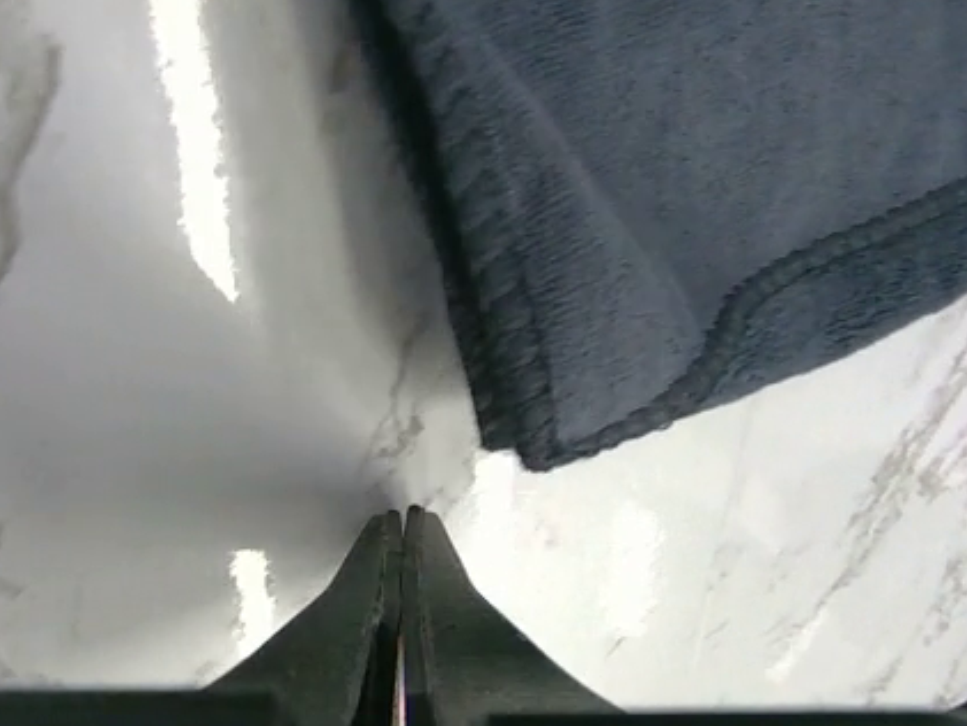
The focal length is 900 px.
Q1. Advance the TCP 2.5 cm along its approach direction: would it remain short of the navy towel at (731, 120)?
A1. Yes.

Q2. How far should the hand move laterally to line up with the navy towel? [cm]
A2. Right 5.1 cm.

